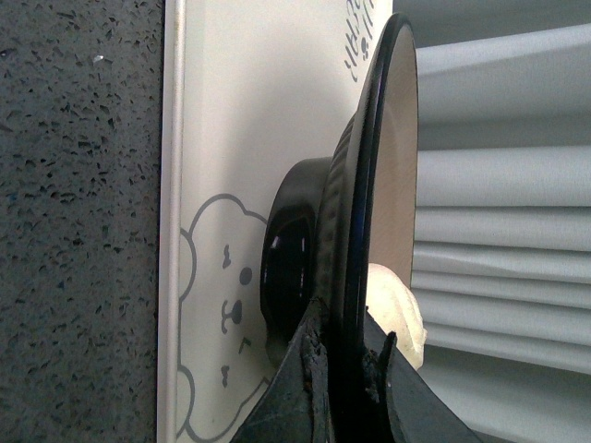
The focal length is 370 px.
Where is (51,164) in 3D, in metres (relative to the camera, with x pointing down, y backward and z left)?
(-0.017, -0.101, 0.068)

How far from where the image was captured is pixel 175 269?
12.8 centimetres

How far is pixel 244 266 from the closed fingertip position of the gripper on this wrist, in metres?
0.072

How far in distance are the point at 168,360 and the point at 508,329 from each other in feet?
1.099

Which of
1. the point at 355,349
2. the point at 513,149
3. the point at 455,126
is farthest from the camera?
the point at 455,126

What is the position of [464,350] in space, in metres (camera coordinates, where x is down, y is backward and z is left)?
(0.130, -0.381, -0.175)

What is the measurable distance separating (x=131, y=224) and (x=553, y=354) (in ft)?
1.234

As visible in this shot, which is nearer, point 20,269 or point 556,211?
point 20,269

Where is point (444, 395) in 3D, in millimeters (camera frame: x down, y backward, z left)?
(183, -394, -160)

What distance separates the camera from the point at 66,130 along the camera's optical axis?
104 millimetres

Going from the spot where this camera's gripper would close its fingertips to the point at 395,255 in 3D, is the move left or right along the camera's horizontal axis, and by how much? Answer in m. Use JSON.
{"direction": "right", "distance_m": 0.055}

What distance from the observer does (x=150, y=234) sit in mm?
130

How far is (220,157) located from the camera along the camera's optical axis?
150 mm

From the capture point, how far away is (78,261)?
10.8cm

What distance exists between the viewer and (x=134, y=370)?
0.125 metres

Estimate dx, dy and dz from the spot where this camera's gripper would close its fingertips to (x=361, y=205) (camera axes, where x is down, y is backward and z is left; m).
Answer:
(-0.027, 0.023, -0.006)

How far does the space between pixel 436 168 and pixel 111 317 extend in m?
0.348

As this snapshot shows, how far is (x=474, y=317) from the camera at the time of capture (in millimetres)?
365

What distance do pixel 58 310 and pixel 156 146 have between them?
0.204 ft

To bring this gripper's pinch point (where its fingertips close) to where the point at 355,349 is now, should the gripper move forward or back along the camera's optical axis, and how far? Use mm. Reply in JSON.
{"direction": "back", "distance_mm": 25}

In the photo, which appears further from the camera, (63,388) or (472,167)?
(472,167)

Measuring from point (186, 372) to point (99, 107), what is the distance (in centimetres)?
9.9

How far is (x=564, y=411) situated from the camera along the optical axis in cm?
34.4

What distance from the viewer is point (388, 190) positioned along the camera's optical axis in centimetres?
21.3

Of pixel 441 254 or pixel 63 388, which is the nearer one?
pixel 63 388

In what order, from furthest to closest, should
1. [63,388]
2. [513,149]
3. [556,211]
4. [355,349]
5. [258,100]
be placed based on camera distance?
1. [513,149]
2. [556,211]
3. [258,100]
4. [63,388]
5. [355,349]

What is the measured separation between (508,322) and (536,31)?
28.4 centimetres
